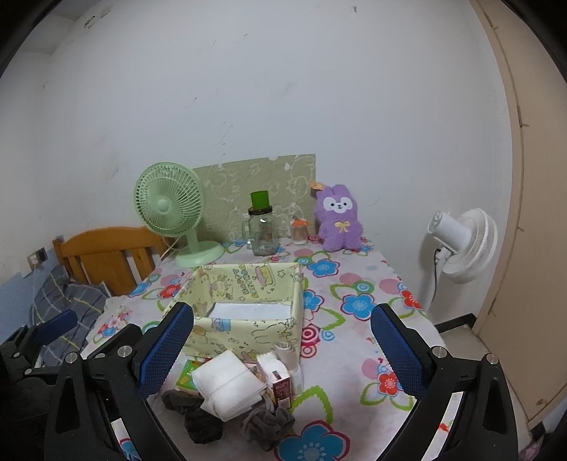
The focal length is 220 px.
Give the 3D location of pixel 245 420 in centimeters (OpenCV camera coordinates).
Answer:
(-4.0, 19.8, 18.2)

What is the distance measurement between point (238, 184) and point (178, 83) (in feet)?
1.502

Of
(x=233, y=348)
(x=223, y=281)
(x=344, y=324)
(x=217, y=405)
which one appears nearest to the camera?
(x=217, y=405)

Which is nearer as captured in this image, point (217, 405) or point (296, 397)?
point (217, 405)

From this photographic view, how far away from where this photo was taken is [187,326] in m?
0.097

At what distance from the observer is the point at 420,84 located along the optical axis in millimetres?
532

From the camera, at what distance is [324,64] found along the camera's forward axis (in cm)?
54.0

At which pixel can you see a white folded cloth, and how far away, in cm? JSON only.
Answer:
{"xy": [229, 385], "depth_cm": 21.4}

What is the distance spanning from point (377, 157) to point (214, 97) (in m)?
0.597

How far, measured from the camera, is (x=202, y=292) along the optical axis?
391mm

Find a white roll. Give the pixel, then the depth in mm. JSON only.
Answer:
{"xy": [289, 358], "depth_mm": 220}

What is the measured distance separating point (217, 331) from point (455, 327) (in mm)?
1491

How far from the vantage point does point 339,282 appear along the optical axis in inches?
18.89

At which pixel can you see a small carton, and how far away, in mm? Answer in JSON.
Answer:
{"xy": [280, 387], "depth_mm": 198}

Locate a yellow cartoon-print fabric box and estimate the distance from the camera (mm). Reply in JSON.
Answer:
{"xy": [248, 333], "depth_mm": 260}

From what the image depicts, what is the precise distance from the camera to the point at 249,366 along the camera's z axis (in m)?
0.285

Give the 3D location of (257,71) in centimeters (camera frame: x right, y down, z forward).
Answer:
(-7.9, -56.9, 55.6)

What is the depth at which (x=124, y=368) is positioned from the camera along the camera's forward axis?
0.052m

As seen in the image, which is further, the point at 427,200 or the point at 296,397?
the point at 427,200

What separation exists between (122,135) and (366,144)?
3.069 feet

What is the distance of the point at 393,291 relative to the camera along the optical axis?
420 millimetres
